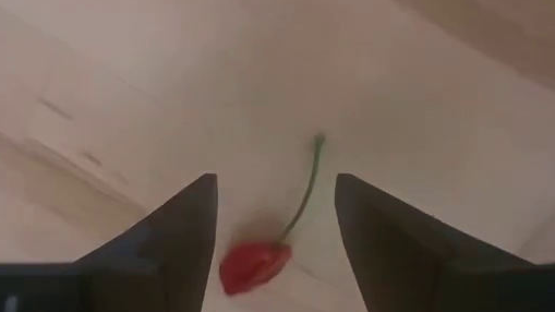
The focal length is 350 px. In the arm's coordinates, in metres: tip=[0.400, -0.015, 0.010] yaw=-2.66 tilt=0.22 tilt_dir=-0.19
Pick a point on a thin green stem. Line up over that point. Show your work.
Thin green stem: at (320, 139)
Going straight down, the gripper lands at: (286, 163)
Error right in the picture ≈ 0.012 m
Error up in the picture ≈ 0.010 m
Picture right, in the arm's axes = (cos(yaw), sin(yaw)) = (cos(-2.66), sin(-2.66)) = (-0.886, -0.463)
Picture up, in the arm's axes = (-sin(yaw), cos(yaw)) = (0.463, -0.886)
Move = error right × picture right + error up × picture up = 0.012 × (-0.886, -0.463) + 0.010 × (0.463, -0.886) = (-0.006, -0.014) m
New position = tip + move = (0.400, -0.015) + (-0.006, -0.014) = (0.394, -0.029) m
Distance to move = √((-0.006)² + (-0.014)²) = 0.015 m
Lined up to begin with (within 0.02 m)? 0.015 < 0.02, so yes
